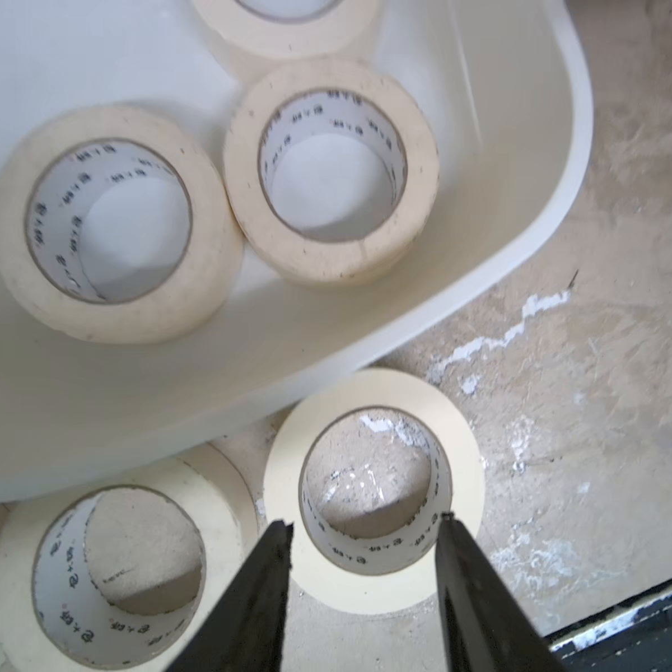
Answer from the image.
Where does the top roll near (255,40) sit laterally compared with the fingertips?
0.061 meters left.

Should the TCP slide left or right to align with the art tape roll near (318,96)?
My answer: left.

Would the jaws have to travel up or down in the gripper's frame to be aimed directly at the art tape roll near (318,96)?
Shift up.

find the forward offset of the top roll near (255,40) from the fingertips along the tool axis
Approximately 0.186 meters.

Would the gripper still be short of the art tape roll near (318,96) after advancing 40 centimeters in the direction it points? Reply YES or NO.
NO

